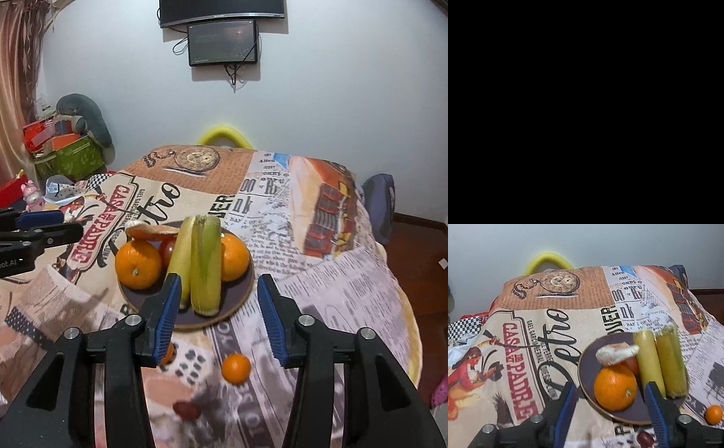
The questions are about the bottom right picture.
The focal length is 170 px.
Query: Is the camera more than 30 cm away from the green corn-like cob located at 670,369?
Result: No
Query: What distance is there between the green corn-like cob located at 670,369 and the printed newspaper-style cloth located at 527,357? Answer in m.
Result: Approximately 0.264 m.
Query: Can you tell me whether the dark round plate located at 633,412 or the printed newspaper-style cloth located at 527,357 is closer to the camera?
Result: Looks like the dark round plate.
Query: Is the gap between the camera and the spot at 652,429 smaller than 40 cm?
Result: Yes
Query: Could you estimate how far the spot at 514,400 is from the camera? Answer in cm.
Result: Looks like 25.2 cm.
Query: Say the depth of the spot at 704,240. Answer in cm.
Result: Roughly 121.1 cm from the viewpoint.
